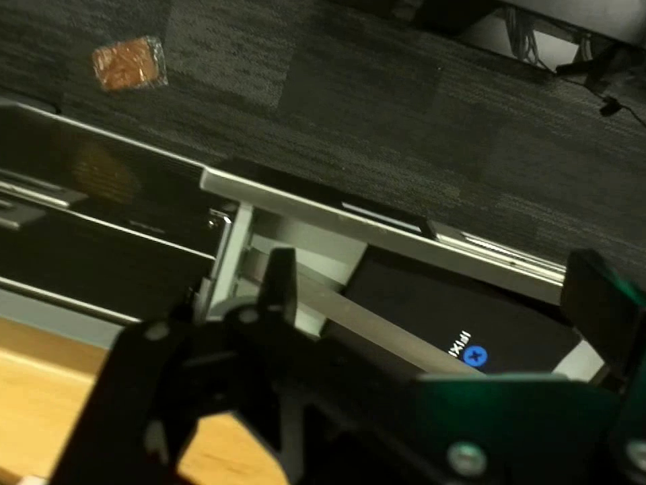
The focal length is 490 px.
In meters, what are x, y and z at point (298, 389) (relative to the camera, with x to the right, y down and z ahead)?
(-0.004, 0.027, 0.091)

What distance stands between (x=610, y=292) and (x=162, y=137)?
1414mm

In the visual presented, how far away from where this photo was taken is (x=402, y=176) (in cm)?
137.1

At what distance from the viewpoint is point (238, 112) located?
1.372m

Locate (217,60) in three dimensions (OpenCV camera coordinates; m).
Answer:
(-0.283, -0.489, 1.346)

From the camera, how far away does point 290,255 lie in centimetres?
15.0

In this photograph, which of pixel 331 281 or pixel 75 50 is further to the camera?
pixel 75 50

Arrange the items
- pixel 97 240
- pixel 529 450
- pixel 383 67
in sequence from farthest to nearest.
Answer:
pixel 383 67 > pixel 97 240 > pixel 529 450

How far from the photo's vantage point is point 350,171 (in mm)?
1381

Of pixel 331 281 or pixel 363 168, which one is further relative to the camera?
pixel 363 168

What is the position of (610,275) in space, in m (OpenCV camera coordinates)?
(0.080, 0.009, 0.134)

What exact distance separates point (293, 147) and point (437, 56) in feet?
1.489

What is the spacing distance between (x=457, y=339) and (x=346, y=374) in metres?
0.416

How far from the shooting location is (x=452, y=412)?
7.8cm

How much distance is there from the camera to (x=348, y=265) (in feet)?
1.517

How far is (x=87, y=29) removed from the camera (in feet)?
4.458

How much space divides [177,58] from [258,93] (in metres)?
0.233

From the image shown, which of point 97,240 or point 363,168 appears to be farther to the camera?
point 363,168

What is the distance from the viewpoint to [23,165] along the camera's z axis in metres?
0.792

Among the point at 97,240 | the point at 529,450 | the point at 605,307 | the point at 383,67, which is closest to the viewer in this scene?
the point at 529,450

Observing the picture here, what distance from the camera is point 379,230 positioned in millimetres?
409

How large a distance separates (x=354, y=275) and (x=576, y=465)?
0.386 meters

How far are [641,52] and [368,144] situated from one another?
92.1 centimetres
